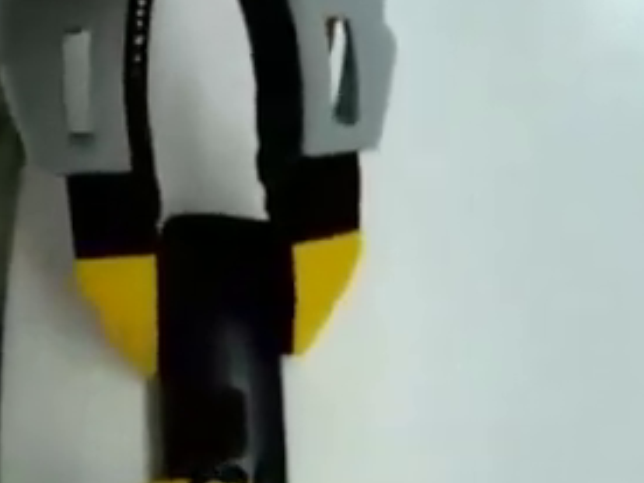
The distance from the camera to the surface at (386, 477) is 16 centimeters.
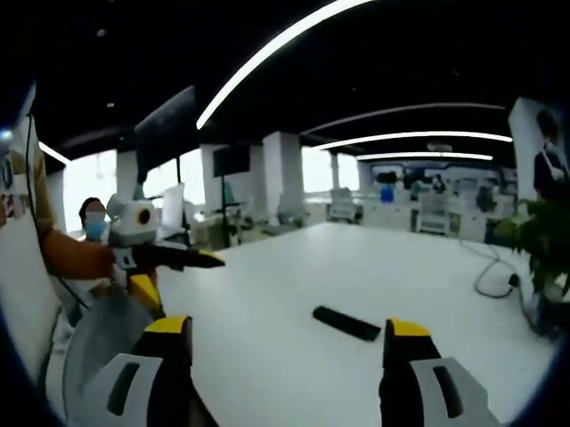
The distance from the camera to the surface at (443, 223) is 194 centimeters.
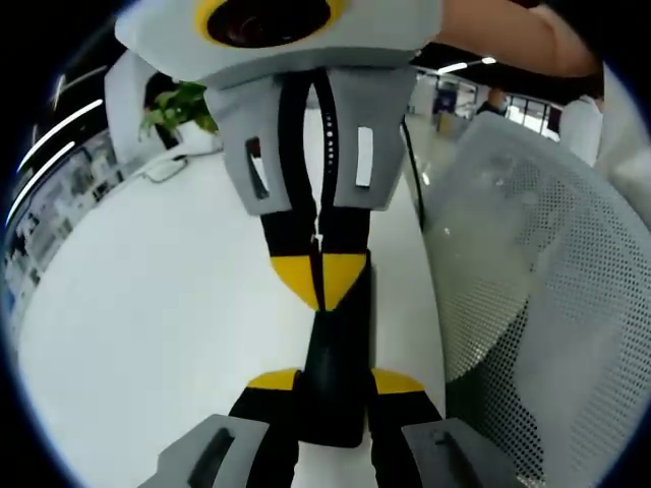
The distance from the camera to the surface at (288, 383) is 8 centimeters.
